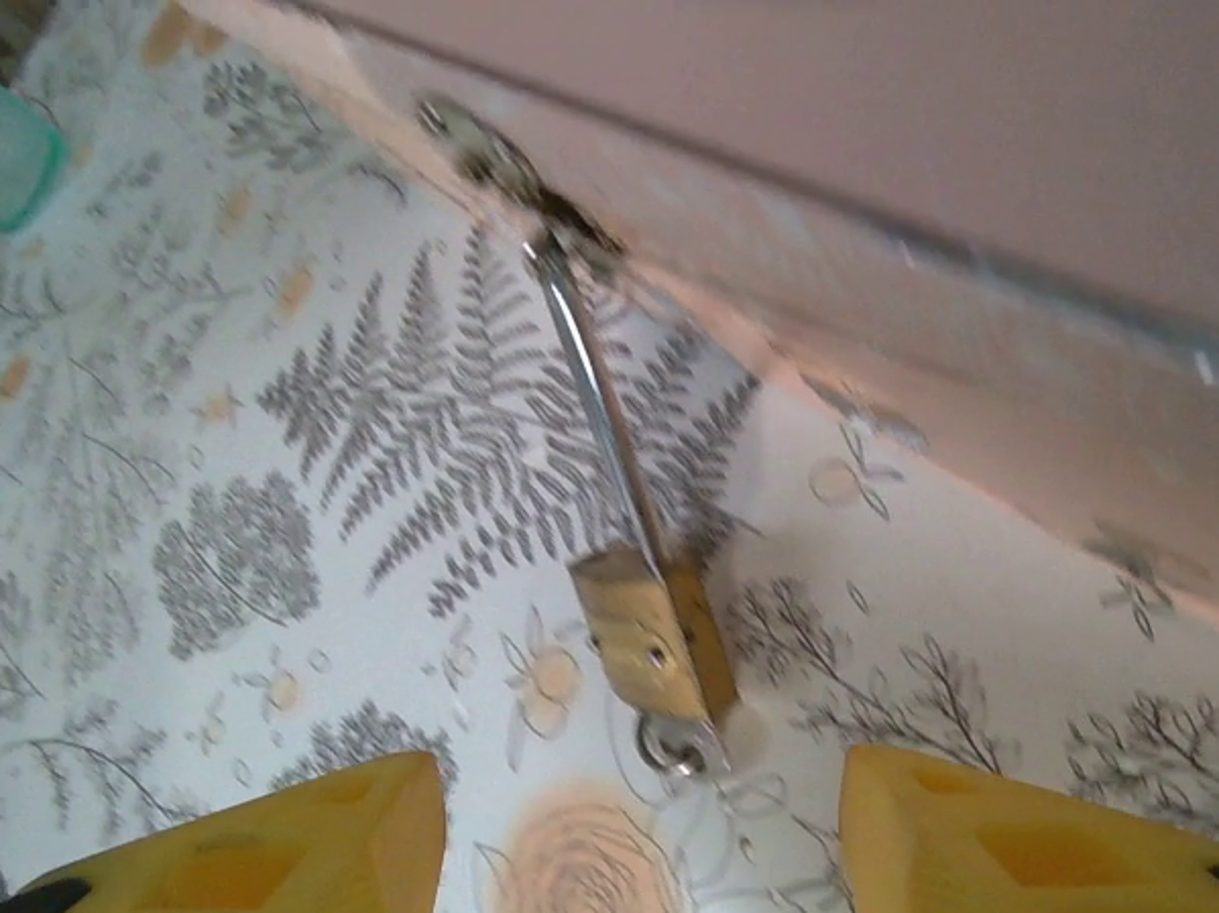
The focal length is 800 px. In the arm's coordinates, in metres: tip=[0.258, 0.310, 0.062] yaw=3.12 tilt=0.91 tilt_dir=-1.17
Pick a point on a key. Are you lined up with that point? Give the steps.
Key: pixel (678, 747)
Where the gripper would land if it went straight down: (779, 787)
Error right in the image ≈ -0.018 m
Error up in the image ≈ 0.008 m
Image right, in the arm's axes = (cos(yaw), sin(yaw)) = (cos(3.12), sin(3.12)) = (-1.000, 0.022)
Image up, in the arm's axes = (-sin(yaw), cos(yaw)) = (-0.022, -1.000)
Move = error right × image right + error up × image up = -0.018 × (-1.000, 0.022) + 0.008 × (-0.022, -1.000) = (0.018, -0.008) m
Goal = tip + move = (0.258, 0.310) + (0.018, -0.008) = (0.276, 0.302) m
Distance to move = √(0.018² + (-0.008)²) = 0.01970 m
Lined up (within 0.02 m)? 0.01970 < 0.02, so yes
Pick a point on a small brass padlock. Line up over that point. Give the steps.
Small brass padlock: pixel (652, 633)
Where the gripper would land if it went straight down: (779, 787)
Error right in the image ≈ -0.011 m
Error up in the image ≈ 0.024 m
Image right, in the arm's axes = (cos(yaw), sin(yaw)) = (cos(3.12), sin(3.12)) = (-1.000, 0.022)
Image up, in the arm's axes = (-sin(yaw), cos(yaw)) = (-0.022, -1.000)
Move = error right × image right + error up × image up = -0.011 × (-1.000, 0.022) + 0.024 × (-0.022, -1.000) = (0.010, -0.024) m
Goal = tip + move = (0.258, 0.310) + (0.010, -0.024) = (0.268, 0.286) m
Distance to move = √(0.010² + (-0.024)²) = 0.026 m
Lined up already (within 0.02 m)? 0.026 ≥ 0.02, so no
